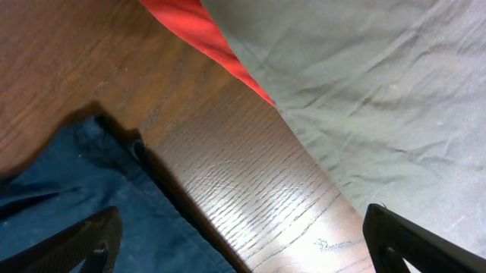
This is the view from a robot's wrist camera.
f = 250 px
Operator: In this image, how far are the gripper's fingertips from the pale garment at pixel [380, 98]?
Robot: about 7 in
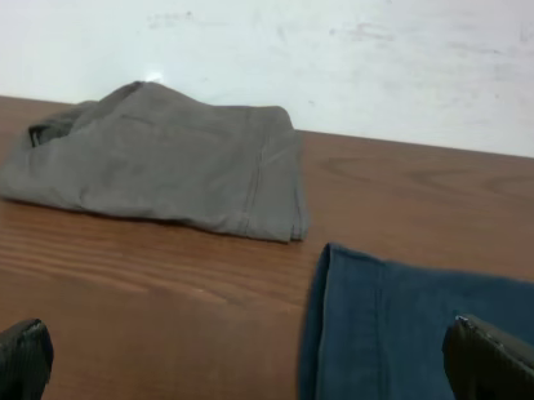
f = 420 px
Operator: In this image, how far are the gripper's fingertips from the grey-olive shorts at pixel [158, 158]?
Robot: about 14 in
